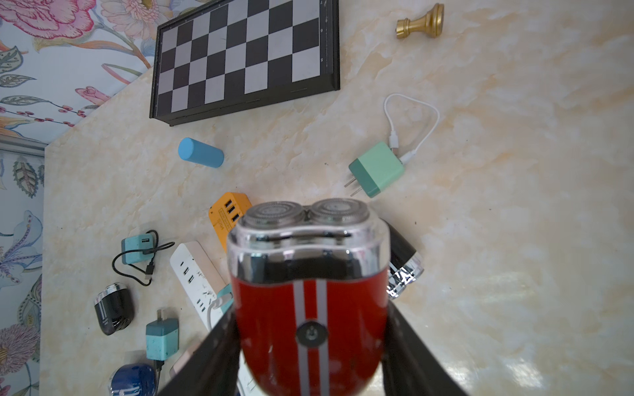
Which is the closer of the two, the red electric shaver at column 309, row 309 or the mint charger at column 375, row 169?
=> The red electric shaver
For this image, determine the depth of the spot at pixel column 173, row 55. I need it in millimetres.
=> 372 mm
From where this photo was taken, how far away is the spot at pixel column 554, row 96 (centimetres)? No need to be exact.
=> 21 cm
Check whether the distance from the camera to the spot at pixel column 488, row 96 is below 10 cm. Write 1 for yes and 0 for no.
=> 0
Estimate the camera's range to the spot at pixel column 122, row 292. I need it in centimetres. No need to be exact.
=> 39 cm
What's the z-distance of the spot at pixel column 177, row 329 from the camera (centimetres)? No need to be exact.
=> 34 cm
